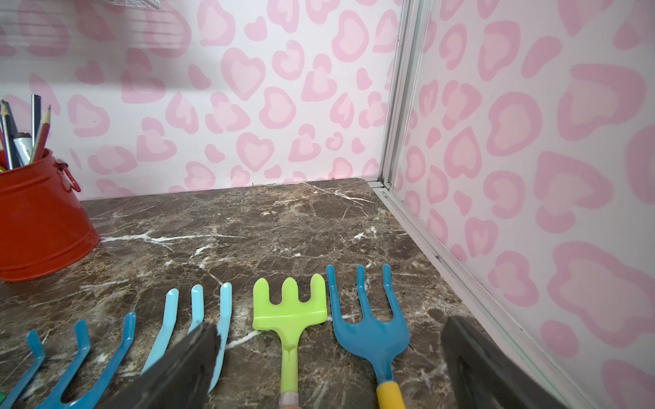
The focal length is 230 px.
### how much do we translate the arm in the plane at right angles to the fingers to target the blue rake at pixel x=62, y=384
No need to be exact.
Left: 21 centimetres and down: 11 centimetres

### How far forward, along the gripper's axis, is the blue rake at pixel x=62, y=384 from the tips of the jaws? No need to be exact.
4 centimetres

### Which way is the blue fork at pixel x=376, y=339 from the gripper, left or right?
Right

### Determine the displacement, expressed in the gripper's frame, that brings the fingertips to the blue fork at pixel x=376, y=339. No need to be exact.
Right: 4 centimetres, down: 11 centimetres and forward: 7 centimetres

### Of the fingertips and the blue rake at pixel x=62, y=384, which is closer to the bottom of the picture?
The blue rake at pixel x=62, y=384

